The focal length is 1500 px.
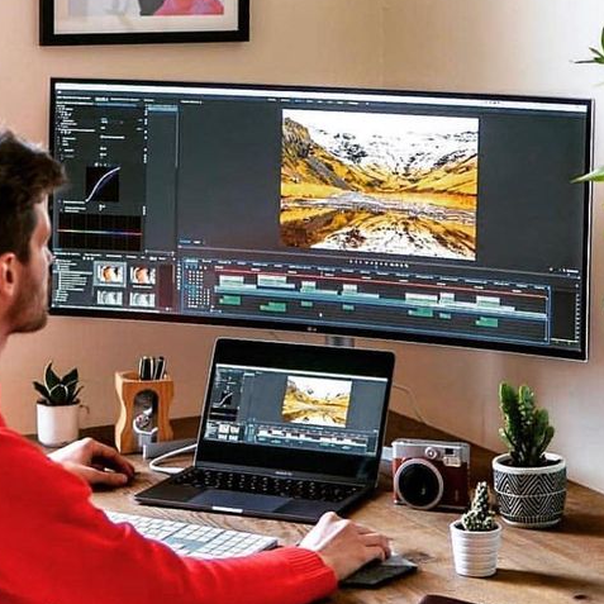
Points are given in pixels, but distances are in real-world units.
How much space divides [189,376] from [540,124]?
92 centimetres

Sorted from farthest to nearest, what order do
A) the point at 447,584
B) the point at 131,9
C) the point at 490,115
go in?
1. the point at 131,9
2. the point at 490,115
3. the point at 447,584

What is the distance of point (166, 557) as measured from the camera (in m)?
1.65

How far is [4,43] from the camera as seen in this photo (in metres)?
2.60

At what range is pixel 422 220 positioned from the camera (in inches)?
91.8

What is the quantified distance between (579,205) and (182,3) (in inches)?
35.1

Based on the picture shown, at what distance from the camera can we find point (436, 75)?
8.83 ft

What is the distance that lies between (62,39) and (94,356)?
22.4 inches

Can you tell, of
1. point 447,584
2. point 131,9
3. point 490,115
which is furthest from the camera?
point 131,9

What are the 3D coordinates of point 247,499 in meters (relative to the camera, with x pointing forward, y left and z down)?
(2.20, 0.08, 0.29)

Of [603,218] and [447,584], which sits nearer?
[447,584]

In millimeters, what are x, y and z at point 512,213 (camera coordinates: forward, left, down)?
(2250, -315, -133)

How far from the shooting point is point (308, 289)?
244cm

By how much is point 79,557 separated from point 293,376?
2.73ft

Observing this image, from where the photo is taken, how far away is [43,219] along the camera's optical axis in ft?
5.51

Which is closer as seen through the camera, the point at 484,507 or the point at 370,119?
the point at 484,507

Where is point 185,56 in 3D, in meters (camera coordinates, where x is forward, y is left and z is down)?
(2.73, 0.21, -0.45)

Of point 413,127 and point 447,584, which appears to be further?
point 413,127

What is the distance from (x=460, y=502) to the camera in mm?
2172

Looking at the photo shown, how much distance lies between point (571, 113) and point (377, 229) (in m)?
0.37

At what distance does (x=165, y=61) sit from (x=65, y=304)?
493 mm

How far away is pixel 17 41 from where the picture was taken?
2607 millimetres

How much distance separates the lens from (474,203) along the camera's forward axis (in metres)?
2.28
